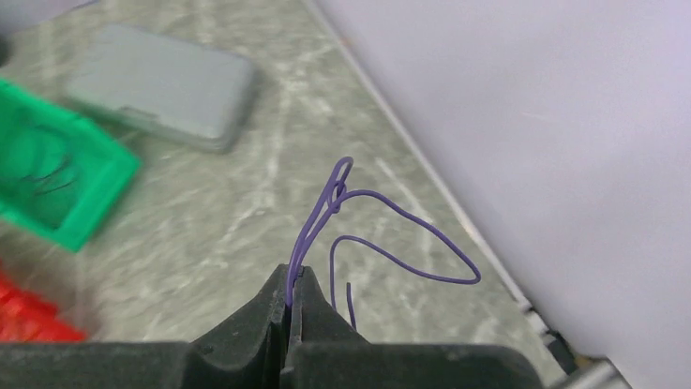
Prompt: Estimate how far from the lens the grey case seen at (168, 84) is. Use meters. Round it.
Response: I'd estimate 0.46 meters.

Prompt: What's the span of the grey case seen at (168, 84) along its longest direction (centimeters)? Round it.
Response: Best guess, 20 centimeters.

